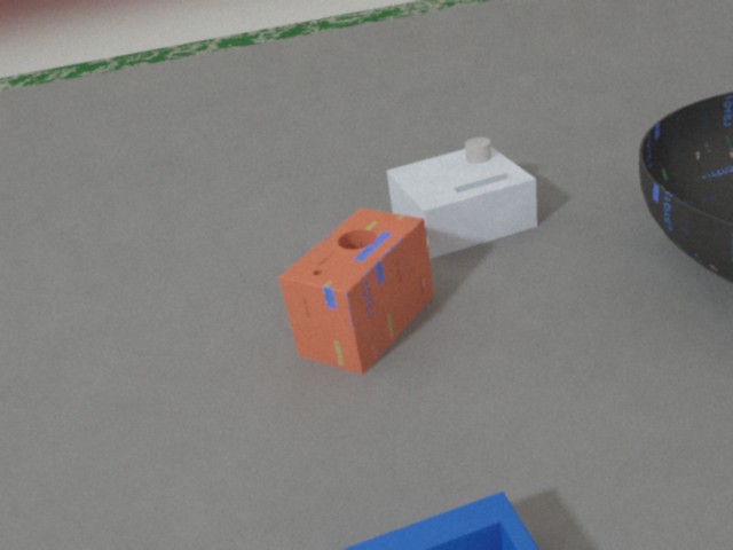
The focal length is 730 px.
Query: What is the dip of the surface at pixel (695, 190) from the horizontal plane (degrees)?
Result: 37
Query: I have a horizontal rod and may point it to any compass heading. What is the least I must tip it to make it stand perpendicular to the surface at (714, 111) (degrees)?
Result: 5
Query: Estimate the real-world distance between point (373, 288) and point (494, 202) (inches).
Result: 4.2
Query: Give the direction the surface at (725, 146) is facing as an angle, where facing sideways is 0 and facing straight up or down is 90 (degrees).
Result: 33
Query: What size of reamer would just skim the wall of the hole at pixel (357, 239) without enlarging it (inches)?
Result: 0.7
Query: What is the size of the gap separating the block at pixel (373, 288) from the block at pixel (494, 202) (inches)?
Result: 1.2
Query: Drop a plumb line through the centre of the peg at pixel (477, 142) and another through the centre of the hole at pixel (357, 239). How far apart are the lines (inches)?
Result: 4.7
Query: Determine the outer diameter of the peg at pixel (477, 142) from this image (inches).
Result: 0.6
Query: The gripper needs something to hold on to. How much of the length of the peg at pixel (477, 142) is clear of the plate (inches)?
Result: 0.4
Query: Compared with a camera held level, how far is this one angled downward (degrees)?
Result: 32
